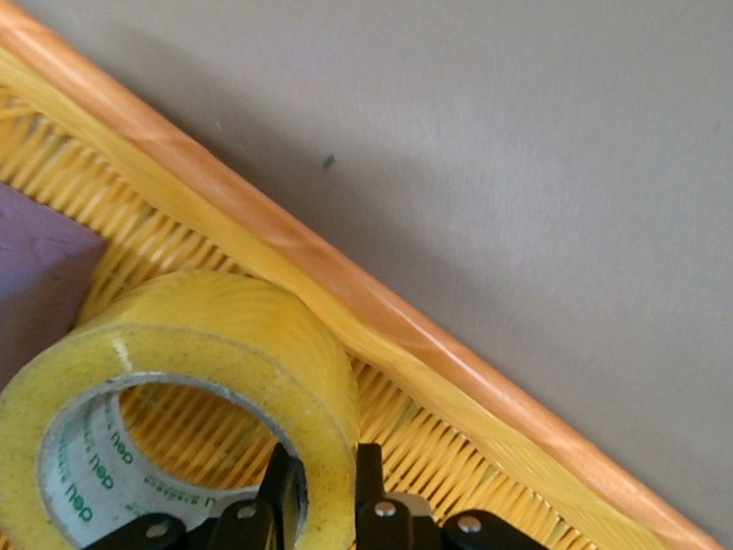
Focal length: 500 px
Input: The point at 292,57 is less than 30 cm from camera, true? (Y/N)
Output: Y
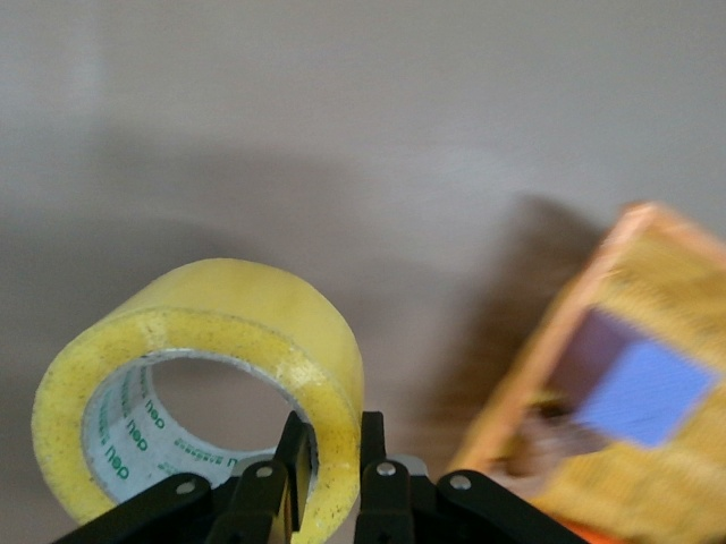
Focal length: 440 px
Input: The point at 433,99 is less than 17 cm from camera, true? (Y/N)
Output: N
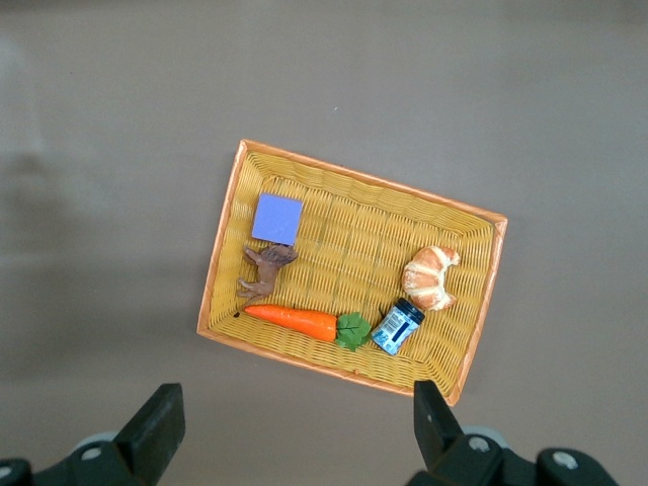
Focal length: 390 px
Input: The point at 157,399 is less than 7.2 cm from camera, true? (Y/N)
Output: N
